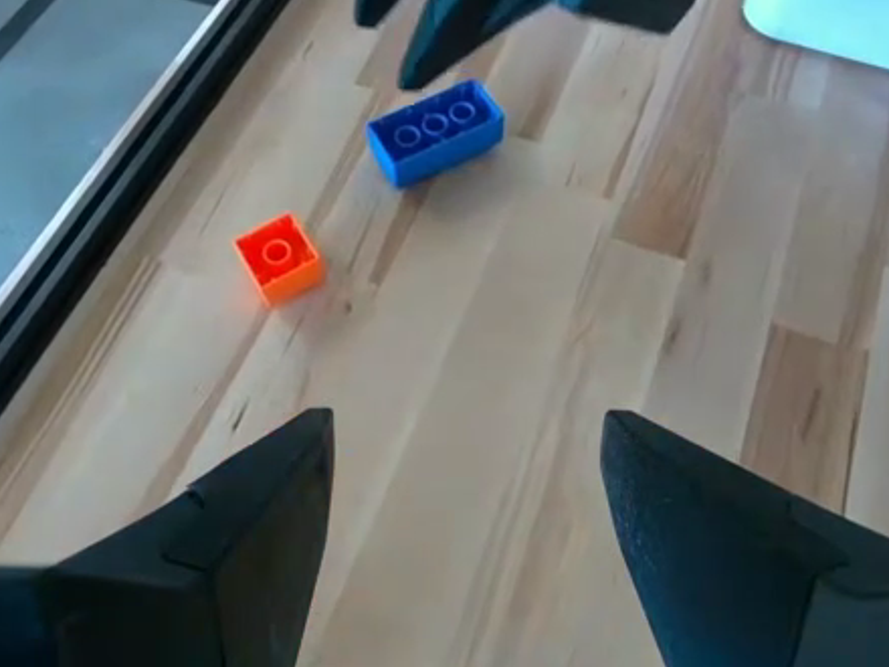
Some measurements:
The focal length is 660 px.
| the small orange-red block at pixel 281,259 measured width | 3.2 centimeters. |
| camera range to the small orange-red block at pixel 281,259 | 31.7 centimeters. |
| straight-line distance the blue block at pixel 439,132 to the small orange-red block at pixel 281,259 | 10.3 centimeters. |
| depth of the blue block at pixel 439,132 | 33.4 centimeters. |
